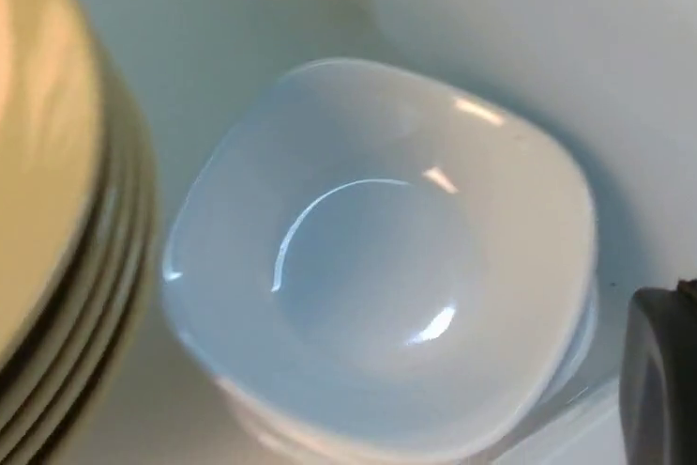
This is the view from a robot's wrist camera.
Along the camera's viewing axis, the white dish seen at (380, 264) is 12 in out.
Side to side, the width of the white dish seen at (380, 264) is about 5 in.
